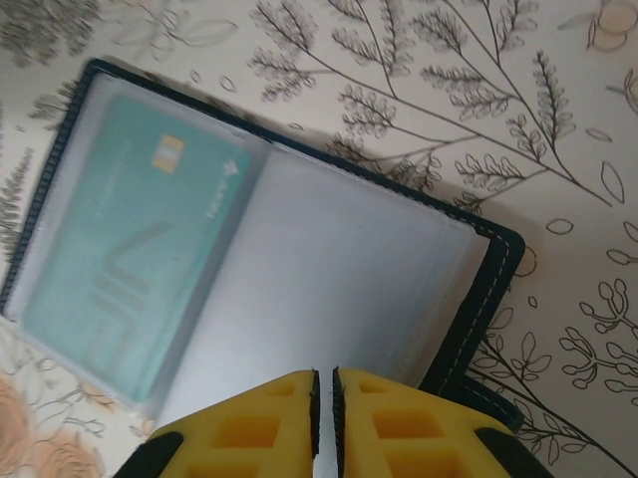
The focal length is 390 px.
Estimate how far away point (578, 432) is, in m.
0.102
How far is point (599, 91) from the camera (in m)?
0.103
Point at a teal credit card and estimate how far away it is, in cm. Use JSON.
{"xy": [145, 221], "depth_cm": 12.3}
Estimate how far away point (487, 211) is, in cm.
10.9
